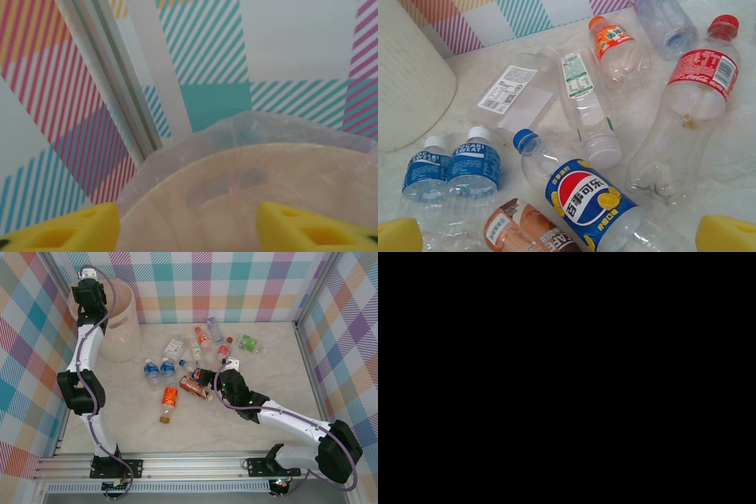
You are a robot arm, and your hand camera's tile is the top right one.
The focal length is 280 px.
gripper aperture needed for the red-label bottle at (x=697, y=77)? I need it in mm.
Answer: 60 millimetres
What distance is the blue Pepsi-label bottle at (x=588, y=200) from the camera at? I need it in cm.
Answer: 24.0 centimetres
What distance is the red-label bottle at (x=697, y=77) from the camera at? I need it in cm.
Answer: 26.8 centimetres
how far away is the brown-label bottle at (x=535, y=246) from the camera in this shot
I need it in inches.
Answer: 9.3 inches
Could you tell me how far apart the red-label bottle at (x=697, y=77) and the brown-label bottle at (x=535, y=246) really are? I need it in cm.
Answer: 21.9 centimetres
